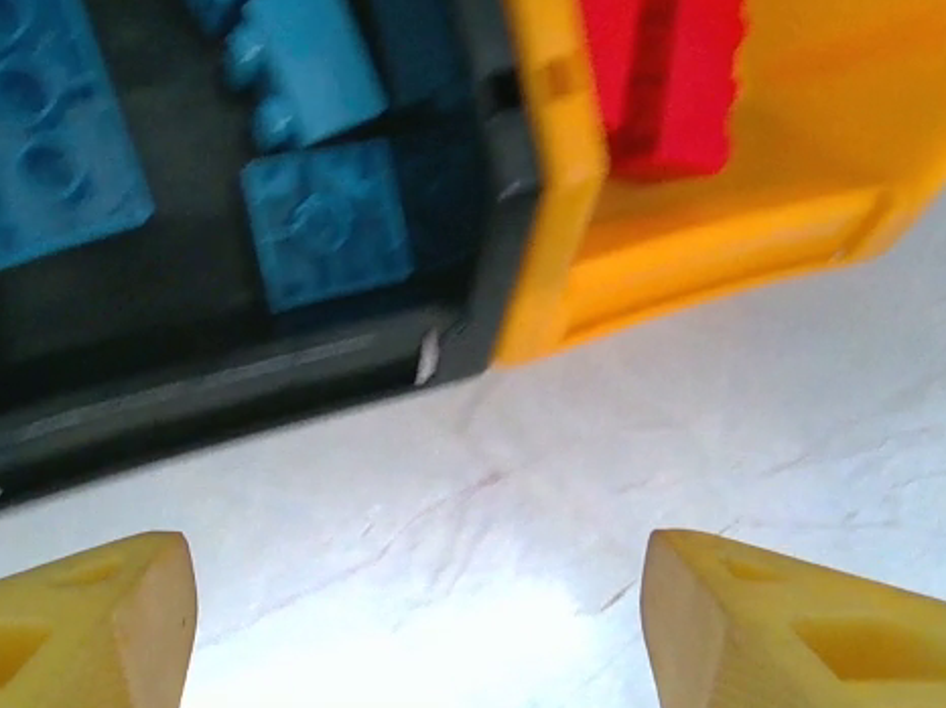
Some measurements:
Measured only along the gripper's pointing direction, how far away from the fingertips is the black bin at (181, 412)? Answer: 6 cm
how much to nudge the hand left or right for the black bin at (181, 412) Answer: left by 4 cm
